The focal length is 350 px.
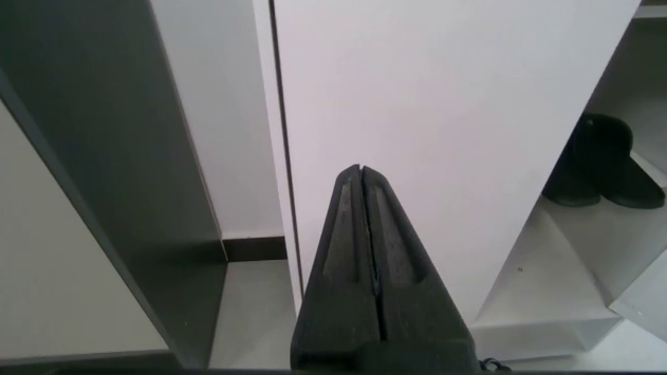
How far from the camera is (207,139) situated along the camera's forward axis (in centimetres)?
57.9

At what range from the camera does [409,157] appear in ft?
0.962

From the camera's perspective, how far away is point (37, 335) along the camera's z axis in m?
0.436

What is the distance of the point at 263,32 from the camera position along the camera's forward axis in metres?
0.216

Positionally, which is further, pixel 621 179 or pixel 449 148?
pixel 621 179

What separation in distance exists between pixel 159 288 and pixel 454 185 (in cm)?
37.4

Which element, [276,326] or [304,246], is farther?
[276,326]

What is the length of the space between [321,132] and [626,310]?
1.791ft

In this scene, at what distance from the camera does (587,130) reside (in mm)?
476

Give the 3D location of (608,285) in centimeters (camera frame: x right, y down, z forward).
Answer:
(42.2, 15.1, 53.5)

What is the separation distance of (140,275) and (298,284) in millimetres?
180

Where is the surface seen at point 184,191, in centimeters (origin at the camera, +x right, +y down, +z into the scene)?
(-22.9, 0.7, 53.3)

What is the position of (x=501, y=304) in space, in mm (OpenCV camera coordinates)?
(261, 183, 542)

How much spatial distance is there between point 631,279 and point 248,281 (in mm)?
649

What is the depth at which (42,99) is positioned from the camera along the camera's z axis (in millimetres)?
264

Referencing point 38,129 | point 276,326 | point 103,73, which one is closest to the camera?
point 38,129

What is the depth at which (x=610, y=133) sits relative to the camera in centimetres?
46.8

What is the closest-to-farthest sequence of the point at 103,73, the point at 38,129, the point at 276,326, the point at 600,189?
the point at 38,129 → the point at 103,73 → the point at 600,189 → the point at 276,326

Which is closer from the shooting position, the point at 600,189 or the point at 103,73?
the point at 103,73

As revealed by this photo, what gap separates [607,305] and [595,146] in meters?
0.260

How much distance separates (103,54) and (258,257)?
515 millimetres

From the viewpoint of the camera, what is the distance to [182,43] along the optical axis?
1.578 ft

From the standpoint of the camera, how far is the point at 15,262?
343 millimetres
